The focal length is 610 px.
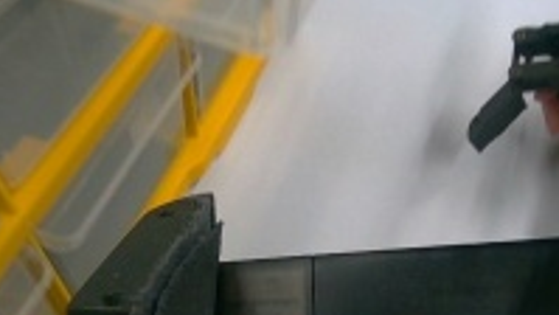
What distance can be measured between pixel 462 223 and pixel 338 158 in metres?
0.09

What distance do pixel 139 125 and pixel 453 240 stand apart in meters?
0.19

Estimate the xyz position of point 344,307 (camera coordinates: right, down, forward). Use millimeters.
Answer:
(9, 21, 85)

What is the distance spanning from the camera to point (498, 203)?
36.4 centimetres

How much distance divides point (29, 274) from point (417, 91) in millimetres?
284

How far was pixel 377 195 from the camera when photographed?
0.37 metres

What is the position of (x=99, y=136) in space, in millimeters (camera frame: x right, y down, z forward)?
(-68, -8, 243)

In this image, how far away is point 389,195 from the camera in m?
0.37

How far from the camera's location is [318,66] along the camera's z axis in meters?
0.43

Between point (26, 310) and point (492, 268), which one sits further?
point (26, 310)

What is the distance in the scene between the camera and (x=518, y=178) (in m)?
0.38

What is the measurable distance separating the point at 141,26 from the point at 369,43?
22.6 centimetres

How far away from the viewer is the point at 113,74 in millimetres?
251

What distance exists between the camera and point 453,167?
0.38 meters

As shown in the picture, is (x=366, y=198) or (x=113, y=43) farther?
(x=366, y=198)

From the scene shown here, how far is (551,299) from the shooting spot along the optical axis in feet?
0.27

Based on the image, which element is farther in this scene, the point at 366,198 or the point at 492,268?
the point at 366,198
